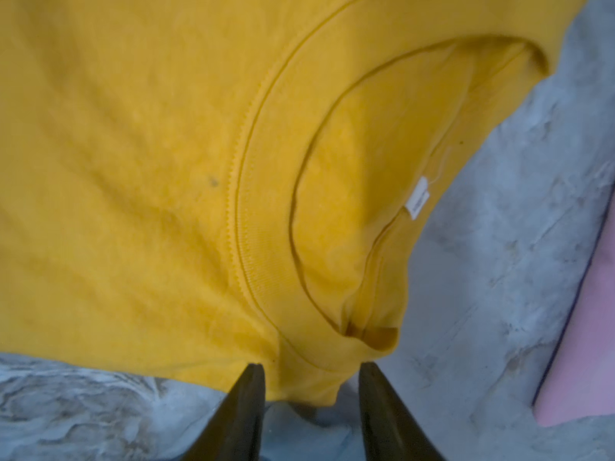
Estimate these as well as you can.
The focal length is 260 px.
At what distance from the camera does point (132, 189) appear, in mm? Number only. 88
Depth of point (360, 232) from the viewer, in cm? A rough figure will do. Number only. 10
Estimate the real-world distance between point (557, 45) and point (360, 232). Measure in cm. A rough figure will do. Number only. 10
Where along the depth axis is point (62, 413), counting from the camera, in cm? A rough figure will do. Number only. 13
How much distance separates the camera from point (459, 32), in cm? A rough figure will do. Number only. 9
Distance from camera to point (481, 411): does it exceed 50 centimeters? no
